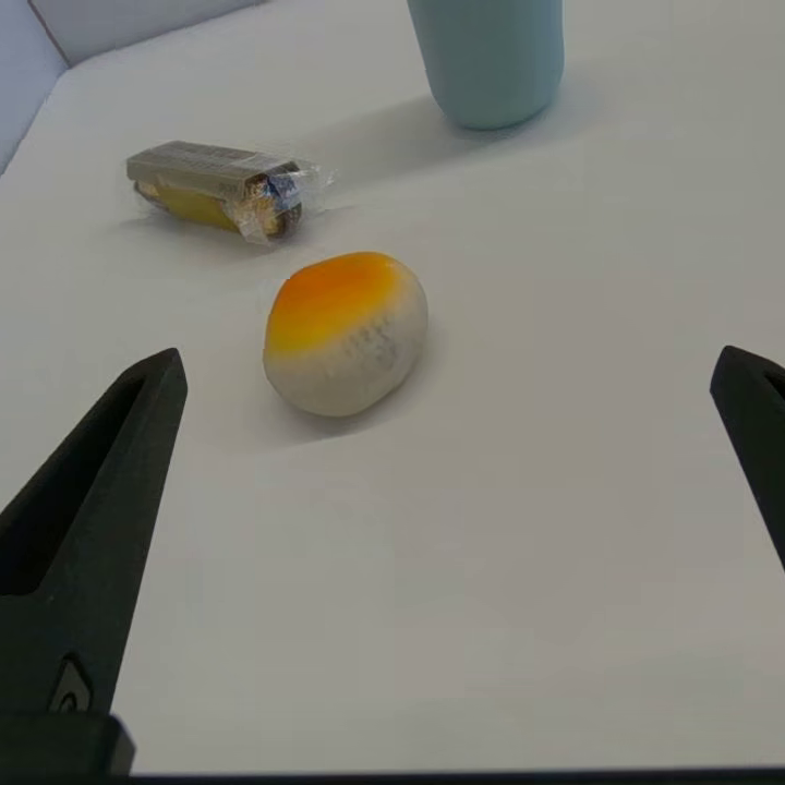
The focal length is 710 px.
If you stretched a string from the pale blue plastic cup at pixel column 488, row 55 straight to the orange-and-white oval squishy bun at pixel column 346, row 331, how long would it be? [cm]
16.9 cm.
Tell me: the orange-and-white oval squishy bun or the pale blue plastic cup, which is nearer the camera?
The orange-and-white oval squishy bun.
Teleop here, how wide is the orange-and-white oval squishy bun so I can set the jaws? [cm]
5.8 cm.
